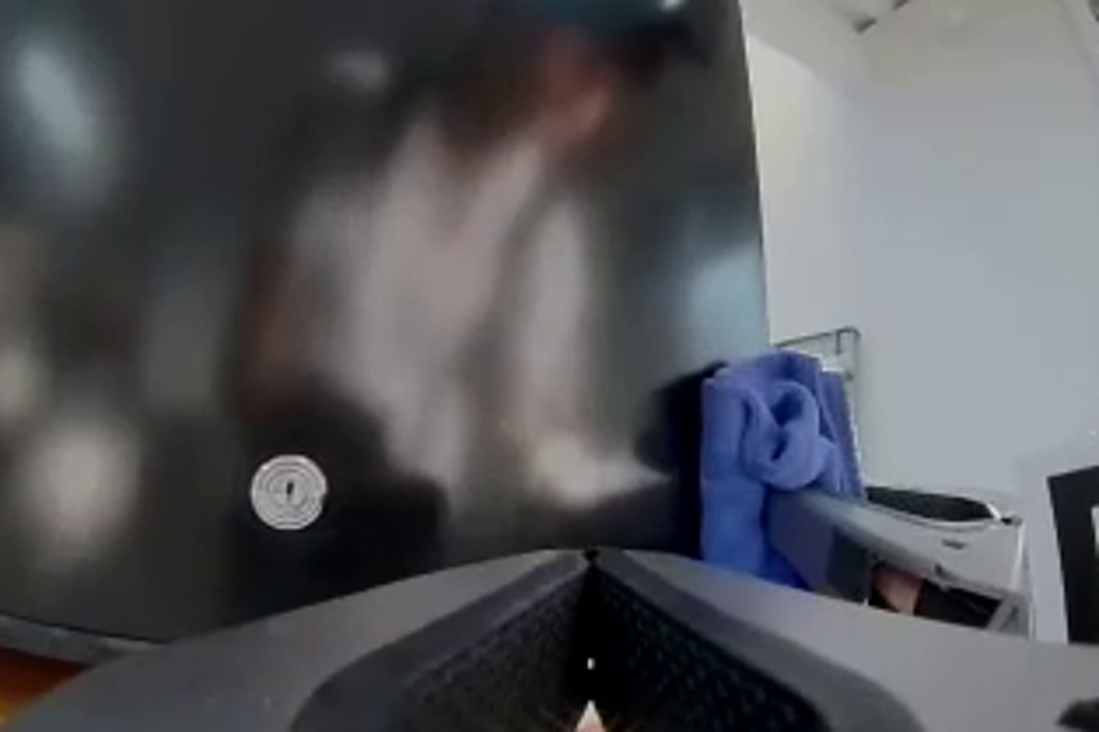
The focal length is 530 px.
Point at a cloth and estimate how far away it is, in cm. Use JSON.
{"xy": [775, 415], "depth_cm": 19.9}
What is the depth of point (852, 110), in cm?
260.0
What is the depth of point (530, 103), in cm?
21.1
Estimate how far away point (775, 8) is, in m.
2.251
